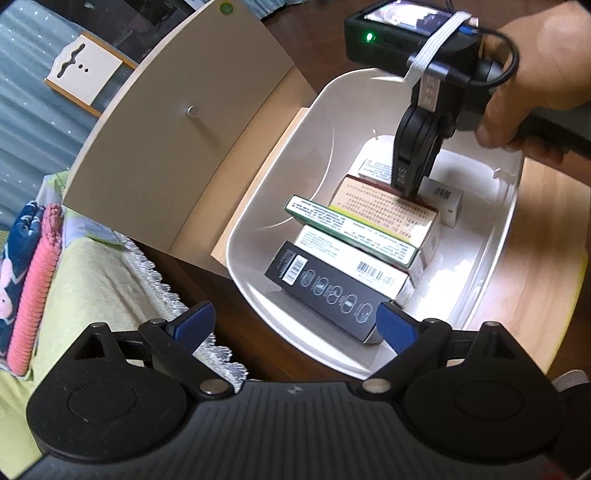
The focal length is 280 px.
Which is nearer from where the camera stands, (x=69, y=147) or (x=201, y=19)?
(x=201, y=19)

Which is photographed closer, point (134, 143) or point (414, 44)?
point (414, 44)

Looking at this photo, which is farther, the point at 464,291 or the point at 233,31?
the point at 233,31

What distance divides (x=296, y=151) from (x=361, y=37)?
0.167 meters

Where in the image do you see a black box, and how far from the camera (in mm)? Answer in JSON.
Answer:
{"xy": [329, 295], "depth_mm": 227}

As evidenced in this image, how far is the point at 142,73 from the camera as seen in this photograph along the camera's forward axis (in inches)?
10.57

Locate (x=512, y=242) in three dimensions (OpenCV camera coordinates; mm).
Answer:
(228, -2, 231)

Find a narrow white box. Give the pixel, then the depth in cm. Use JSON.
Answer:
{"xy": [373, 168], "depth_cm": 26.2}

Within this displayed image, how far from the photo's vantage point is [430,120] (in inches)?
5.56

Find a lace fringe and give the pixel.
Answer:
(161, 290)

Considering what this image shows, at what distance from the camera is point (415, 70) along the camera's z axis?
4.27 inches

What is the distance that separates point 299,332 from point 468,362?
152 millimetres

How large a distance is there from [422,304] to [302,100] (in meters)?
0.402

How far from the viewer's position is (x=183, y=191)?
0.376m

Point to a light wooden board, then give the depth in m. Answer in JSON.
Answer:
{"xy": [536, 240], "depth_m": 0.216}

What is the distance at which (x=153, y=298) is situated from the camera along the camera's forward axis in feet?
1.774

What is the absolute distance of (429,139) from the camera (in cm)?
14.9

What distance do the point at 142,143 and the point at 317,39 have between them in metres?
1.207

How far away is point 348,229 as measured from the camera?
0.234m

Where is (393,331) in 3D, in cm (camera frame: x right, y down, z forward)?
(4.2, 3.8, 11.3)

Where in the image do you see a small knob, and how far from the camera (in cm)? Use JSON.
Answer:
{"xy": [192, 111], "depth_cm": 33.5}

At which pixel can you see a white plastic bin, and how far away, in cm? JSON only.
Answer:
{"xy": [240, 266], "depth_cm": 25.9}

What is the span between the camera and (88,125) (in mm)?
1125
